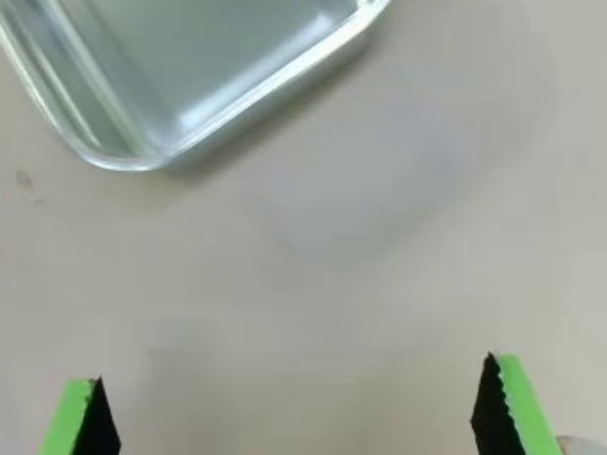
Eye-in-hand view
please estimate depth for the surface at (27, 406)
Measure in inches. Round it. Somewhere near 10 inches.
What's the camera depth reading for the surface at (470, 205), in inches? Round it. It's about 9 inches away.
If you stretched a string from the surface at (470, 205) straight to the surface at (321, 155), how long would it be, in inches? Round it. Approximately 2 inches.
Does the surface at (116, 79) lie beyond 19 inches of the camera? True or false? false
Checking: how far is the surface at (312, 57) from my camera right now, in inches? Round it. 8 inches or so.
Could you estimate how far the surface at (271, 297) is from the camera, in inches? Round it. 9 inches from the camera.
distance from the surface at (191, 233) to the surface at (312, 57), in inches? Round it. Approximately 3 inches.
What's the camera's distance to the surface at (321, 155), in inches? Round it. Maybe 10 inches.
